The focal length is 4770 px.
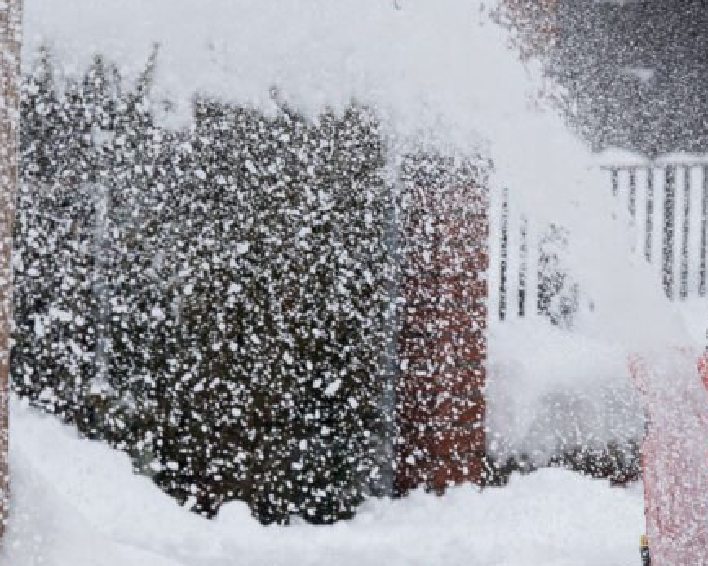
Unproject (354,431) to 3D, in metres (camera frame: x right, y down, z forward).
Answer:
(0.00, 0.44, 14.11)

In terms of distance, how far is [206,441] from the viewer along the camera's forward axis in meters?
13.6

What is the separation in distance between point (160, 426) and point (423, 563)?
88 centimetres

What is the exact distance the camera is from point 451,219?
46.9ft

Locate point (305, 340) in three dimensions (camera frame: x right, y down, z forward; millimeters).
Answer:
(-137, 163, 13626)

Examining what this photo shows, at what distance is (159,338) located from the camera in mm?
13376

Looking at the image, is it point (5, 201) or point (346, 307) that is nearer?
point (5, 201)

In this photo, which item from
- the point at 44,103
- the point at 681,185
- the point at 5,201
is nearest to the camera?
the point at 5,201

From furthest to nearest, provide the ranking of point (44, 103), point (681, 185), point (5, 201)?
1. point (681, 185)
2. point (44, 103)
3. point (5, 201)

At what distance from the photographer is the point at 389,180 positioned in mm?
13536

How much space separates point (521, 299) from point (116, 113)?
2748 millimetres

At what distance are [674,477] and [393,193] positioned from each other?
18.4ft

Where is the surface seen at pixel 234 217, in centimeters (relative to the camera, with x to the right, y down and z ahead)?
(-33, -18, 1310)

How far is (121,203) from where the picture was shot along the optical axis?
517 inches

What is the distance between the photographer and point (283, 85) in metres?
12.8

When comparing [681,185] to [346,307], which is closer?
[346,307]

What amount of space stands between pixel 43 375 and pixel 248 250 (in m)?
0.79

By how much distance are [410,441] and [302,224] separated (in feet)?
4.36

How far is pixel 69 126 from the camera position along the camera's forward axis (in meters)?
12.9

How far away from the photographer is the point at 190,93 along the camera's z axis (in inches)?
503

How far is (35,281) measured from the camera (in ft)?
43.8

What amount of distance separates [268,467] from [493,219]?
1.50 metres

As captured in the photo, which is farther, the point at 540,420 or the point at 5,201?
the point at 540,420
